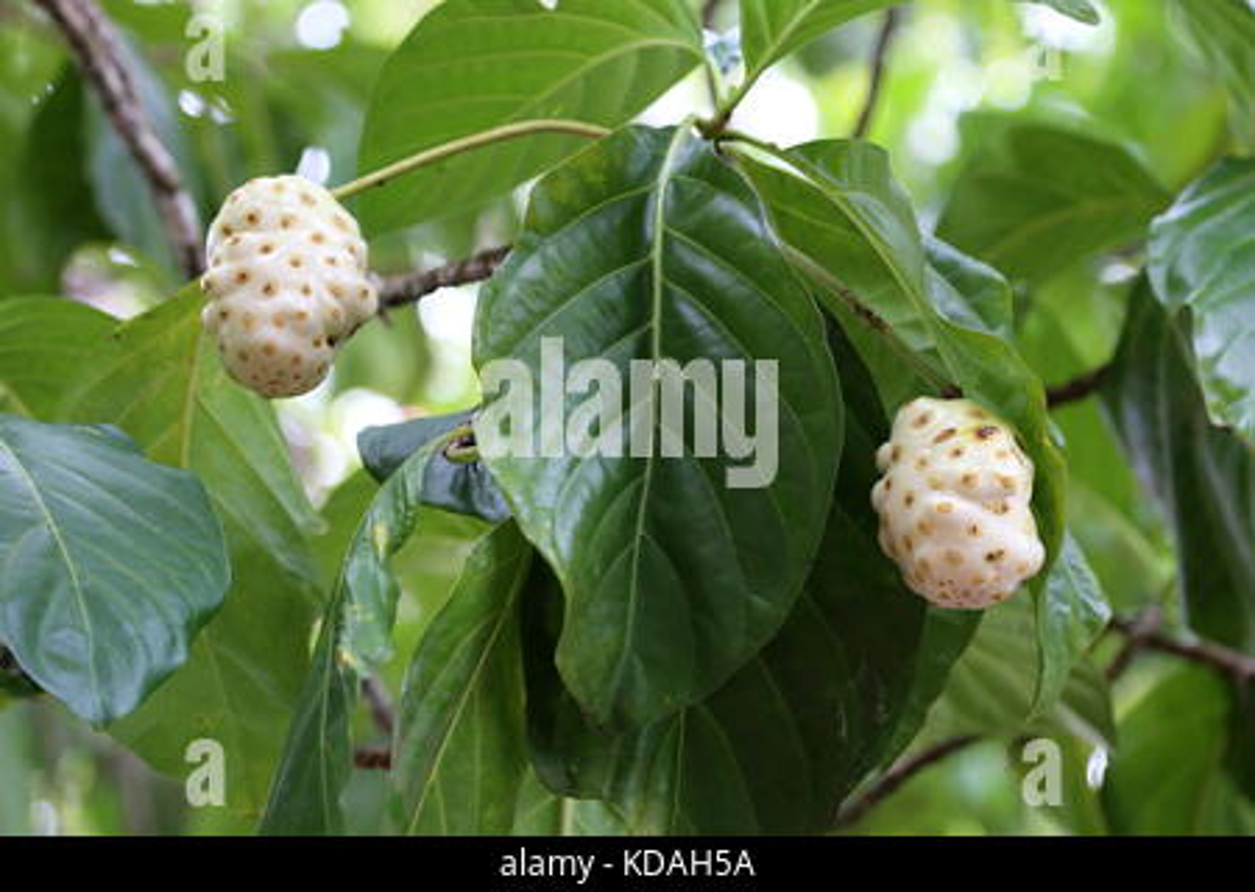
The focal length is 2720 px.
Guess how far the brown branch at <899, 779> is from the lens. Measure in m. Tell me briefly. About 1.223 m from the camera.
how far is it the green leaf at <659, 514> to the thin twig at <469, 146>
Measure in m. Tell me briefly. Best guess: 0.179 m.
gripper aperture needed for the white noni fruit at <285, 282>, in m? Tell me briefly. 0.056 m, roughly.
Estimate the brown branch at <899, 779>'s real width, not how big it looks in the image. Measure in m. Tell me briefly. I'd say 0.009 m.
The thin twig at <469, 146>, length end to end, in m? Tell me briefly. 0.098 m or so.
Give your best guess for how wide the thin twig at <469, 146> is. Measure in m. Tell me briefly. Something like 0.004 m.
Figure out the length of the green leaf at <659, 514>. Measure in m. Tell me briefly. close to 0.184 m
